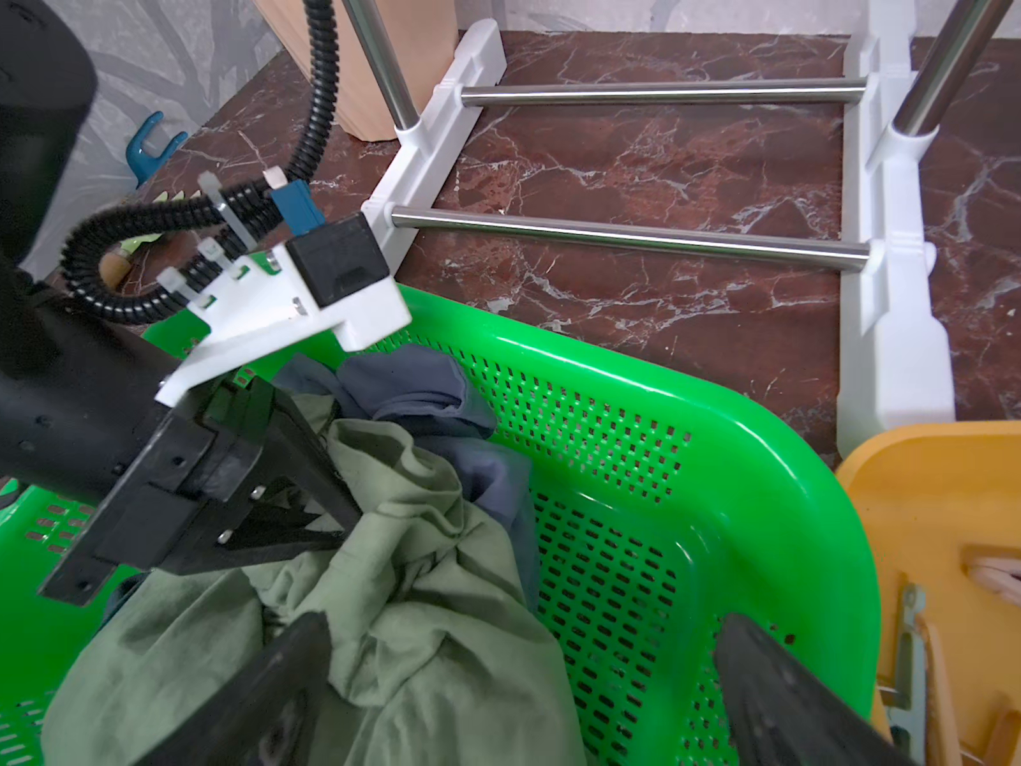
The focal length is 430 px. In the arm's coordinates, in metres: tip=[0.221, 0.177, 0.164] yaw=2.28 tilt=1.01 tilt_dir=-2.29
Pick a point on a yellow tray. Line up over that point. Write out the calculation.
Yellow tray: pixel (1014, 477)
Going straight down, the gripper lands at: (584, 646)
Gap right in the image ≈ 0.201 m
Gap up in the image ≈ 0.064 m
Image right, in the arm's axes = (cos(yaw), sin(yaw)) = (cos(2.28), sin(2.28)) = (-0.651, 0.759)
Image up, in the arm's axes = (-sin(yaw), cos(yaw)) = (-0.759, -0.651)
Move = gap right * image right + gap up * image up = 0.201 * (-0.651, 0.759) + 0.064 * (-0.759, -0.651) = (-0.179, 0.111) m
Goal = tip + move = (0.221, 0.177) + (-0.179, 0.111) = (0.042, 0.288) m
Length of the move = sqrt((-0.179)^2 + 0.111^2) = 0.211 m
Lined up to begin with (within 0.02 m)? 0.211 >= 0.02, so no
